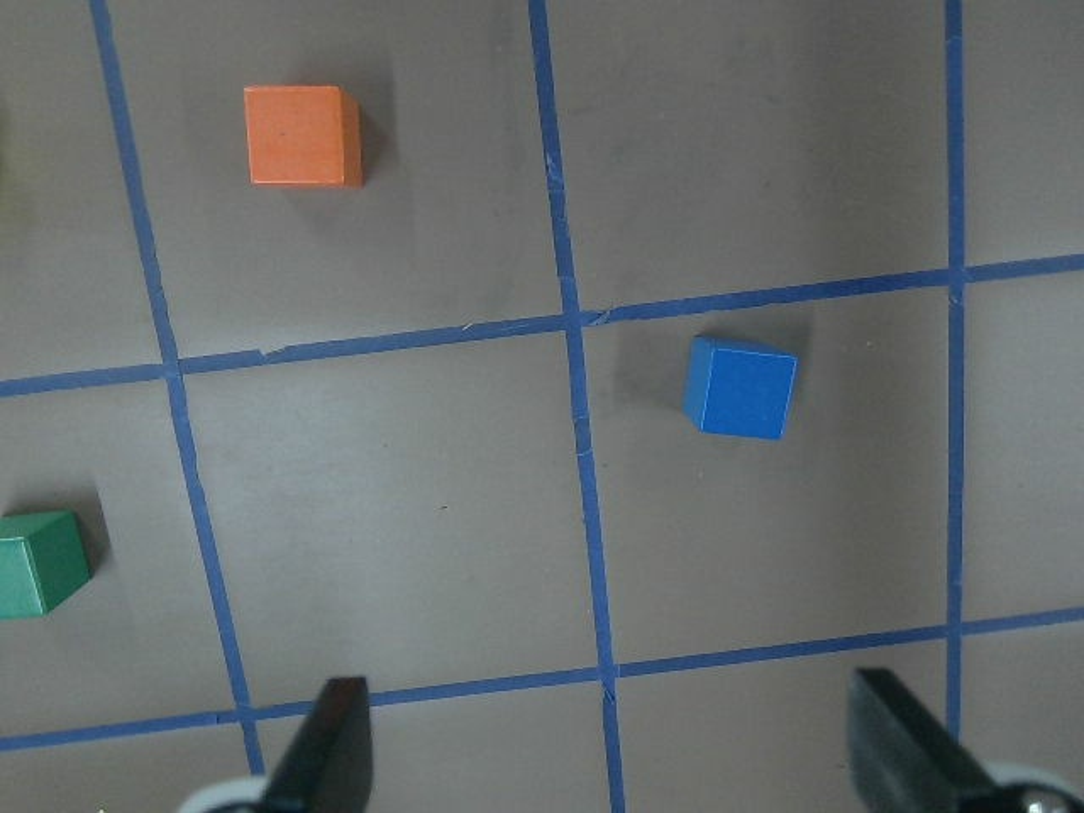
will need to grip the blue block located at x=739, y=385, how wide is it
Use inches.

2.5 in

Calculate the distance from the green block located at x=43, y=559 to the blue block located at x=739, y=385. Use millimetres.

421 mm

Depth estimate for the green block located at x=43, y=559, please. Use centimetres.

46.5 cm

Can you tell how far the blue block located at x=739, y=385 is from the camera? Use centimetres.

44.7 cm

